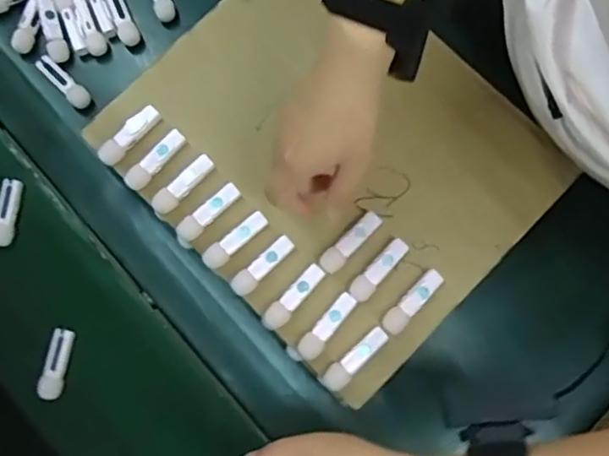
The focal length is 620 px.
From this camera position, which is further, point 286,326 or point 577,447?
point 286,326

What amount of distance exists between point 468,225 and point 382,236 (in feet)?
0.256

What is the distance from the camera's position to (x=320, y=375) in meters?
0.530

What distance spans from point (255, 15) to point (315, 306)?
0.271 meters

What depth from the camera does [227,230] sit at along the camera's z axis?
54.8 cm

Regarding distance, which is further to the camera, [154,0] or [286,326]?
[154,0]

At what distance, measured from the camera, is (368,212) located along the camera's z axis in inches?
21.53

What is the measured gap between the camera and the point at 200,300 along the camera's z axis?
599 mm

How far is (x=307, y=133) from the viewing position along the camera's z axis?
0.434 meters

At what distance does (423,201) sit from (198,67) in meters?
0.238

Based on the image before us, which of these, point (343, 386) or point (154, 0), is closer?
point (343, 386)

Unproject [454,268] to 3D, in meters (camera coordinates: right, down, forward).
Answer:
(0.133, 0.035, 0.550)

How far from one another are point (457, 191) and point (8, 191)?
42.6cm

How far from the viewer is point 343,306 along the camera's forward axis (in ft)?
1.752

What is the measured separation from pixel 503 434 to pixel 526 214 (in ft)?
0.761

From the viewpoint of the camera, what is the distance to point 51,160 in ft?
1.958

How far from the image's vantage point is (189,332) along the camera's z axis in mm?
599

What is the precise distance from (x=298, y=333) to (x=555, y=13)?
31.4 cm

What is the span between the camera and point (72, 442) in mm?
562

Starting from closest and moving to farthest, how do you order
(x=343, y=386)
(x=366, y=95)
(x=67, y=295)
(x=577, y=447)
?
(x=577, y=447) < (x=366, y=95) < (x=343, y=386) < (x=67, y=295)

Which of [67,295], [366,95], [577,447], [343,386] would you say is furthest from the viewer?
[67,295]

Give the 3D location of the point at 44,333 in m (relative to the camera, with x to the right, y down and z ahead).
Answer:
(-0.250, 0.101, 0.597)

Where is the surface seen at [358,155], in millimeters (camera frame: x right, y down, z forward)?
(38, -52, 446)
